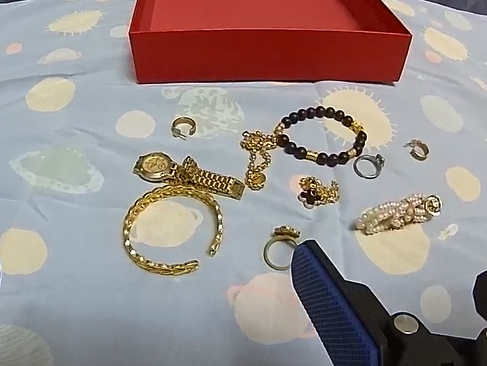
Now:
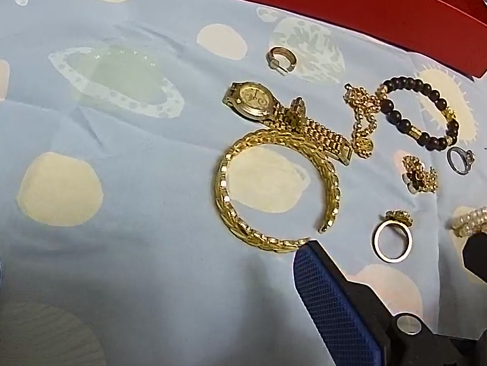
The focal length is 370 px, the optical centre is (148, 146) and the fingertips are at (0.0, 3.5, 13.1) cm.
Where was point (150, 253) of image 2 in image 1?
[82, 285]
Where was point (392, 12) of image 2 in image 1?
[291, 55]
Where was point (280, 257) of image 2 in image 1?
[176, 278]
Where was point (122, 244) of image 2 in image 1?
[63, 281]
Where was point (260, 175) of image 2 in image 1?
[160, 220]
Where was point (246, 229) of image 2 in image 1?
[144, 262]
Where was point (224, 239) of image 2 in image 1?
[132, 270]
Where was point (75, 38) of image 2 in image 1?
[27, 145]
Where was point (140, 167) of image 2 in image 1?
[72, 230]
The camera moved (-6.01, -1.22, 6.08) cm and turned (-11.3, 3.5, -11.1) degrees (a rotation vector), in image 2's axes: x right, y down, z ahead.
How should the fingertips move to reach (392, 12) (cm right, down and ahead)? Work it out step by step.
Same point in image 1: (291, 55)
Lens distortion: too large to triangulate
Depth by eye: about 20.1 cm
Right of the camera: about 16.7 cm
Down from the camera: about -9.2 cm
From the fingertips = (right, down, depth) - fingertips = (16.7, -9.2, 20.1) - (0.0, 3.5, 13.1) = (16.7, -12.7, 7.0) cm
Between the fingers? no
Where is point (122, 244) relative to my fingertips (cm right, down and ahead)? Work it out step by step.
Same point in image 1: (63, 281)
Lens distortion: too large to triangulate
Depth by eye: about 13.7 cm
Right of the camera = (x - centre x) * depth / focal length = (122 - 148) * 13.7 / 370 = -1.0 cm
Down from the camera = (y - centre y) * depth / focal length = (244 - 146) * 13.7 / 370 = 3.6 cm
From the fingertips = (right, down, depth) - fingertips = (-1.0, 3.6, 13.7) - (0.0, 3.5, 13.1) = (-1.0, 0.1, 0.6) cm
Between the fingers? maybe
